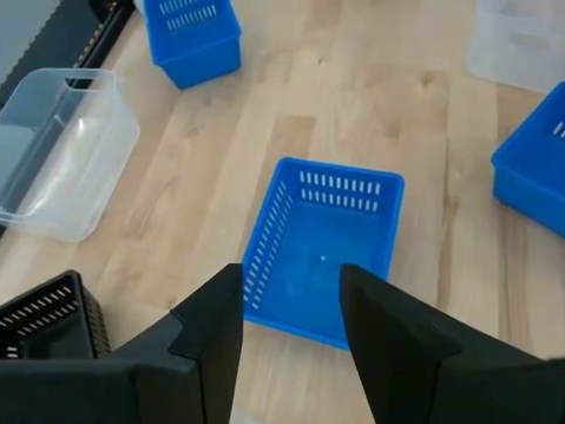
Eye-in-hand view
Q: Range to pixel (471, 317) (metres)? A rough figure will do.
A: 0.32 m
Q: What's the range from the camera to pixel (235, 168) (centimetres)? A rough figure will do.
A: 43 cm
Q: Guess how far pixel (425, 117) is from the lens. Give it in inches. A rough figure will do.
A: 17 in
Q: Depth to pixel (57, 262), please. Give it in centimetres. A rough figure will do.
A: 41 cm
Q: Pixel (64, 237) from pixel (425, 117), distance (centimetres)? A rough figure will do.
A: 42 cm
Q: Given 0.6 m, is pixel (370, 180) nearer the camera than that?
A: yep
